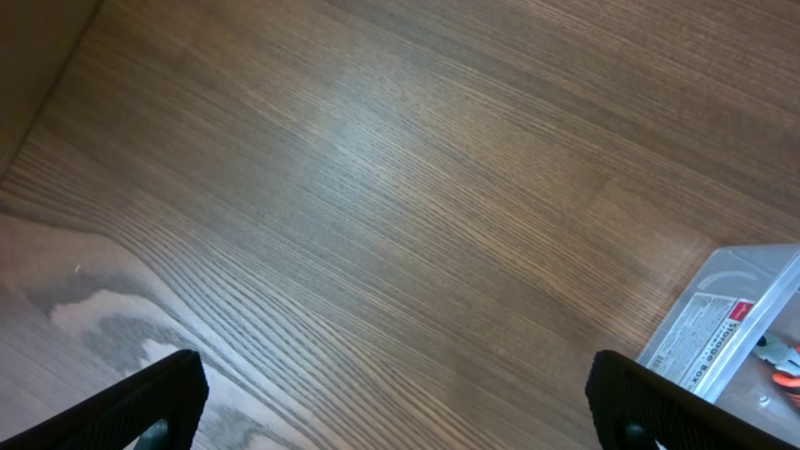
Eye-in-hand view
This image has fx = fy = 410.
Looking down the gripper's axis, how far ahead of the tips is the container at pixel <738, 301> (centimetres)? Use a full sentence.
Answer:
Ignoring sideways offset, the container at pixel <738, 301> is ahead of the fingertips along the gripper's axis by 12 centimetres.
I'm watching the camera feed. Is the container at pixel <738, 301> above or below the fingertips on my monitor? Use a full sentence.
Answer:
In the image, the container at pixel <738, 301> is above the fingertips.
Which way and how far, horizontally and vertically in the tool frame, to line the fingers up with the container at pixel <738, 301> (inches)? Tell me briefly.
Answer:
It's 8 inches right and 3 inches down.
